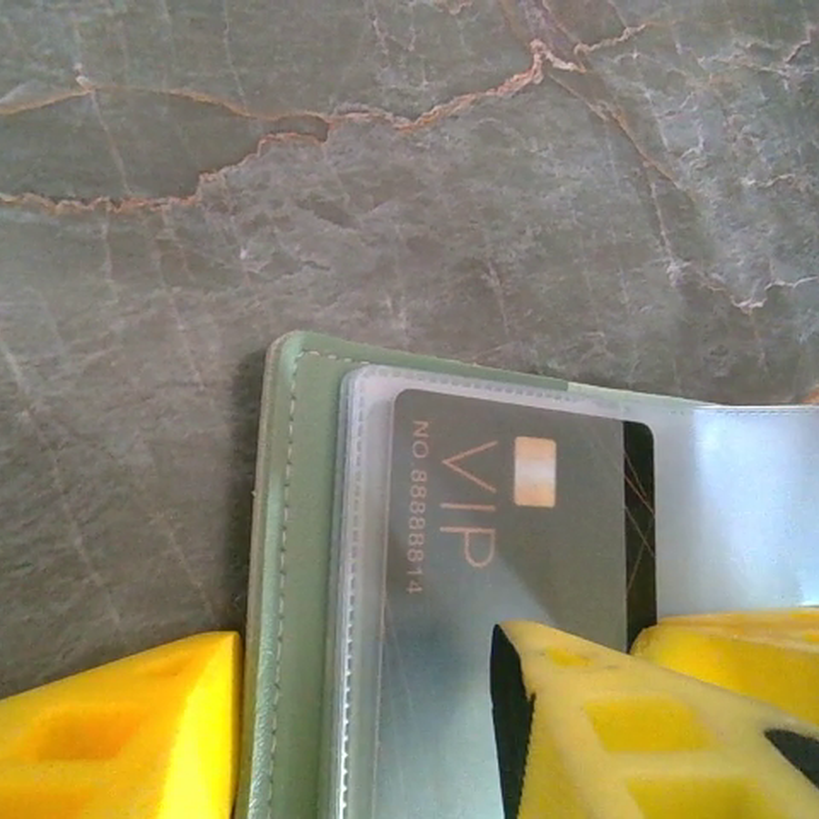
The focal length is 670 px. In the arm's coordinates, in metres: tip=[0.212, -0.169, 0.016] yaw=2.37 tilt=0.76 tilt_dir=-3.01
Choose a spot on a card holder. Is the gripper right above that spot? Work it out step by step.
Card holder: at (287, 514)
Going straight down, the gripper lands at: (375, 659)
Gap right in the picture: about -0.012 m
Gap up in the picture: about 0.021 m
Picture right, in the arm's axes = (cos(yaw), sin(yaw)) = (cos(2.37), sin(2.37)) = (-0.717, 0.697)
Picture up, in the arm's axes = (-sin(yaw), cos(yaw)) = (-0.697, -0.717)
Move = gap right * picture right + gap up * picture up = -0.012 * (-0.717, 0.697) + 0.021 * (-0.697, -0.717) = (-0.006, -0.023) m
Target = tip + move = (0.212, -0.169) + (-0.006, -0.023) = (0.206, -0.192) m
Length of the move = sqrt((-0.006)^2 + (-0.023)^2) = 0.024 m
Lined up (within 0.02 m)? 0.024 >= 0.02, so no
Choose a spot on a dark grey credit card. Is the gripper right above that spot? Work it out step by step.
Dark grey credit card: at (529, 514)
Going straight down, the gripper lands at: (375, 659)
Gap right in the picture: about 0.027 m
Gap up in the picture: about 0.019 m
Picture right, in the arm's axes = (cos(yaw), sin(yaw)) = (cos(2.37), sin(2.37)) = (-0.717, 0.697)
Picture up, in the arm's axes = (-sin(yaw), cos(yaw)) = (-0.697, -0.717)
Move = gap right * picture right + gap up * picture up = 0.027 * (-0.717, 0.697) + 0.019 * (-0.697, -0.717) = (-0.033, 0.005) m
Target = tip + move = (0.212, -0.169) + (-0.033, 0.005) = (0.179, -0.164) m
Length of the move = sqrt((-0.033)^2 + 0.005^2) = 0.033 m
Lined up (within 0.02 m)? 0.033 >= 0.02, so no
